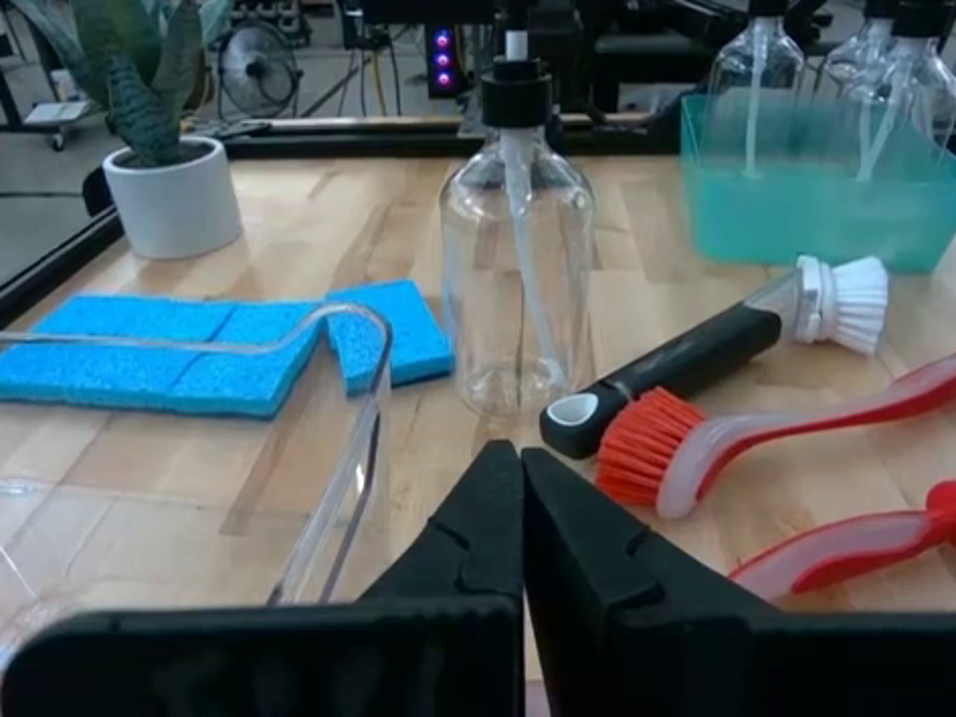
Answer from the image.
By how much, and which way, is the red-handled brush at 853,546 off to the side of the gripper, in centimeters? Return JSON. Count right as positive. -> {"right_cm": 15.1}
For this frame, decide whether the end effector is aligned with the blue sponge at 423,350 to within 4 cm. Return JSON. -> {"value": false}
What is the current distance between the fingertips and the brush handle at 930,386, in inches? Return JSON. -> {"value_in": 13.2}
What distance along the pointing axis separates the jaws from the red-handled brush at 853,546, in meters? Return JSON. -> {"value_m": 0.133}
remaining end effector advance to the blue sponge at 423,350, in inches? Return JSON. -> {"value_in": 11.0}
